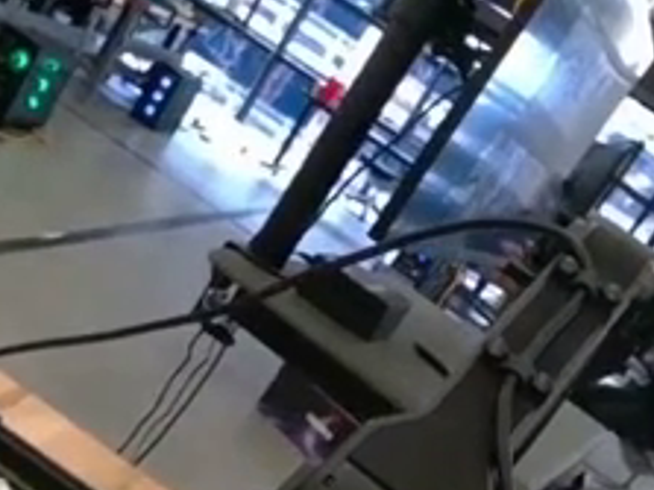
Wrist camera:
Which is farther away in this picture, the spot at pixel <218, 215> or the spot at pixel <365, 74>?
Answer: It's the spot at pixel <218, 215>.
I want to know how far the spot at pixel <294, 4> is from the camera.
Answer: It's 5.37 meters away.
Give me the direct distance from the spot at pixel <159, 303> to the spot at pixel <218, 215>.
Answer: 1.31 meters or so.
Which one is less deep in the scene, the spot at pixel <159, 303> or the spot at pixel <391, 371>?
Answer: The spot at pixel <391, 371> sits closer.
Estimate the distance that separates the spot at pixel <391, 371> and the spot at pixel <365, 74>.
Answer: Looks like 0.34 meters.
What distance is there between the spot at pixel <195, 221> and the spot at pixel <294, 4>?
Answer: I'd say 1.33 meters.
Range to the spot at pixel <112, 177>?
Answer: Roughly 5.19 meters.
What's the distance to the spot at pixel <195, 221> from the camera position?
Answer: The camera is 5.07 meters from the spot at pixel <195, 221>.
